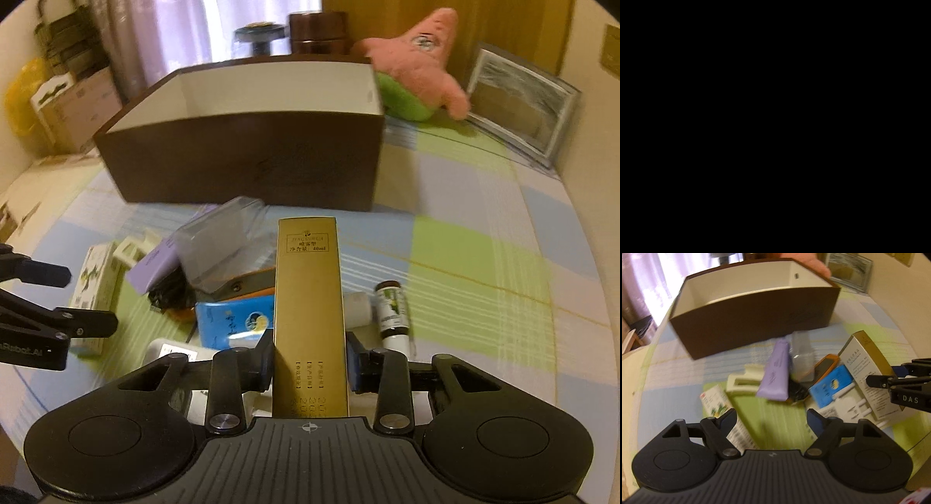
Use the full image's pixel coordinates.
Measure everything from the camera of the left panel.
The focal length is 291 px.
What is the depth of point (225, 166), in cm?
28.5
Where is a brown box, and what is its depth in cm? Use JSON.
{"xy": [248, 163], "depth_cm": 28.0}
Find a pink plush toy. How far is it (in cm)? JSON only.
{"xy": [415, 62], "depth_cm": 35.7}
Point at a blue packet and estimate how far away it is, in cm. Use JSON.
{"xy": [233, 320], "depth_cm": 22.7}
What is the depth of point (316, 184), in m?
0.293
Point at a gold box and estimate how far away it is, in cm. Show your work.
Location: (310, 306)
Endpoints: (275, 318), (343, 317)
Size in pixels = sqrt((343 - 275)^2 + (318 - 317)^2) = 68 px
Real size: about 3.1 cm
Depth = focal length * real size / size in pixels = 291 * 3.1 / 68 = 13.3 cm
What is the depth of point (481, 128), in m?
0.437
